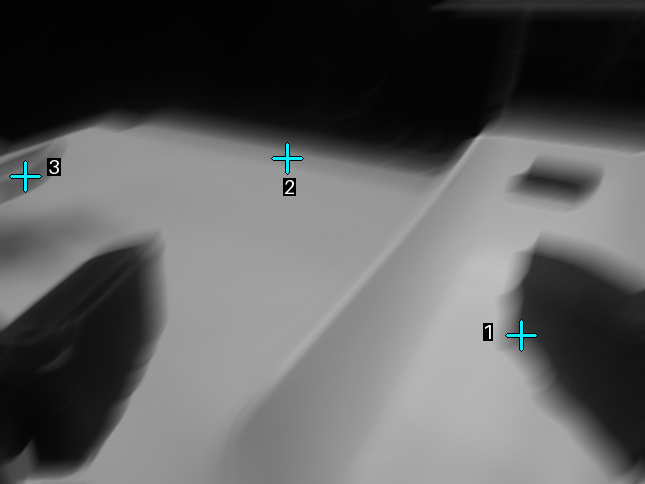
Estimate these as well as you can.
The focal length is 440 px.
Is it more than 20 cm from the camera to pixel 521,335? No
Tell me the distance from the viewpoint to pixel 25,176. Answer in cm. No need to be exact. Approximately 27 cm
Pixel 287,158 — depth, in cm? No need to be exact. Approximately 50 cm
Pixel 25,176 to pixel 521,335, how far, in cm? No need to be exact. Approximately 30 cm
